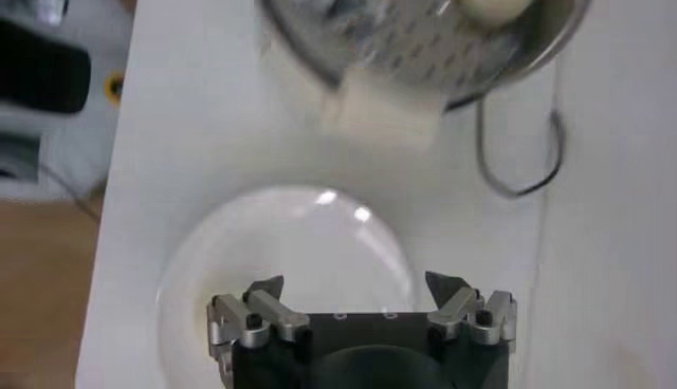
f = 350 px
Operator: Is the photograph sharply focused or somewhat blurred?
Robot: Somewhat blurred
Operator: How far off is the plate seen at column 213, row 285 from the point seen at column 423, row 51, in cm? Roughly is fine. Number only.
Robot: 35
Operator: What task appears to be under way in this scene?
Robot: The gripper seems to be handling kitchenware or moving items between the vessel and the plate.
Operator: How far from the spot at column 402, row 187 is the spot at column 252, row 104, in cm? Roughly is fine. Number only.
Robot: 23
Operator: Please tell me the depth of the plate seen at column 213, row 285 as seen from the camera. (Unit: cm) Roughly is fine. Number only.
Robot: 42
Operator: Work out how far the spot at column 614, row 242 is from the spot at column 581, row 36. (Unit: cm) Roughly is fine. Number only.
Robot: 34
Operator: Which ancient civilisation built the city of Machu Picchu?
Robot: The Inca civilisation
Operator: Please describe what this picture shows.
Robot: A black and silver robotic gripper is positioned above a pale surface, with a round white plate beneath it and a perforated metal vessel nearby.
